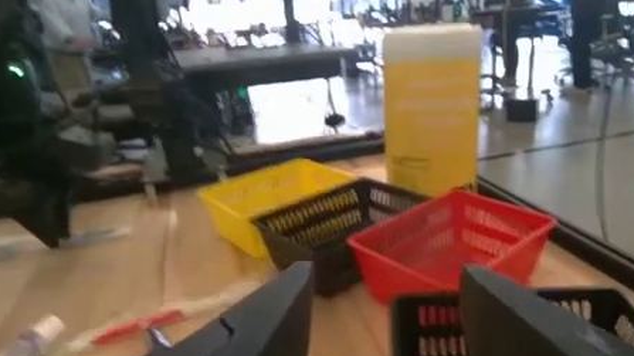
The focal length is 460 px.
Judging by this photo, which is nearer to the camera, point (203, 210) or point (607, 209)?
point (203, 210)

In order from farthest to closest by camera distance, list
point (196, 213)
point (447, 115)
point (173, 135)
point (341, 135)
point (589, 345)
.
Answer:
point (341, 135)
point (173, 135)
point (196, 213)
point (447, 115)
point (589, 345)

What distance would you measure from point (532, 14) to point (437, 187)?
3.942m

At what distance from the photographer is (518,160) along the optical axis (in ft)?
9.766

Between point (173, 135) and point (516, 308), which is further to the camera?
point (173, 135)

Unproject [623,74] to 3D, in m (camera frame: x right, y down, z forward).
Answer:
(2.790, -0.945, 4.005)

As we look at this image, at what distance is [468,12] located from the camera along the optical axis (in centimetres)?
378.2

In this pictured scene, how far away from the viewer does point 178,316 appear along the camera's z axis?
0.400m

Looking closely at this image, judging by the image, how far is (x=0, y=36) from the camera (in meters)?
0.448

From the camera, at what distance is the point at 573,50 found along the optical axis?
12.640 feet

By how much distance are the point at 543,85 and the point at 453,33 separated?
4307 millimetres

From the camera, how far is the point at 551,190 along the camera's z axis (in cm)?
248.2

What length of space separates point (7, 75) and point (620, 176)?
9.704 feet

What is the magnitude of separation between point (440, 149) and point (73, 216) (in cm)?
50.1

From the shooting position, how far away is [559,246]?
17.37 inches

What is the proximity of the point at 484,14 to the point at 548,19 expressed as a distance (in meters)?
0.582

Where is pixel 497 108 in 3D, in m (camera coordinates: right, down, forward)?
(1.626, -0.624, 4.059)

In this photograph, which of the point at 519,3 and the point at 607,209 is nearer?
the point at 607,209

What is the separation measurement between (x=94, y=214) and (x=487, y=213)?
516 mm

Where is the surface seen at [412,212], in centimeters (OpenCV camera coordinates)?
(8.9, 3.2, 42.1)

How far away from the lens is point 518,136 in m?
3.412

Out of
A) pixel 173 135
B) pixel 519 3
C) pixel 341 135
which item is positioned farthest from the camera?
pixel 519 3

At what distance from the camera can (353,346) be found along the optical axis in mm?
340
